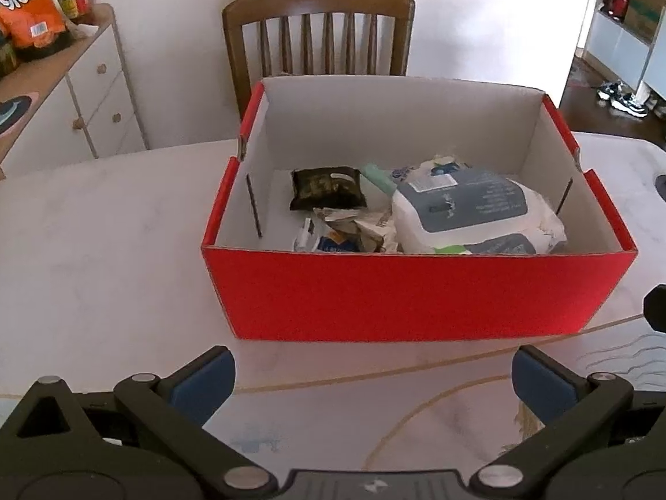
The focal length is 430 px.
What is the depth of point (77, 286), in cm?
33.3
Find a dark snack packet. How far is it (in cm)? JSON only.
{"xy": [327, 188], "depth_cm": 38.7}
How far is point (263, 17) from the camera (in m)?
0.882
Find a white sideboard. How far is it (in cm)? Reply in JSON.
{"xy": [32, 116], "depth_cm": 51.2}
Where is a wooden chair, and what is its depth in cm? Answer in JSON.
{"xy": [319, 2], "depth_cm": 90.3}
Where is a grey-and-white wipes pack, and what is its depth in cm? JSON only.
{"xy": [471, 211], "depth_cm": 28.7}
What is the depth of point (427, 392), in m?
0.295
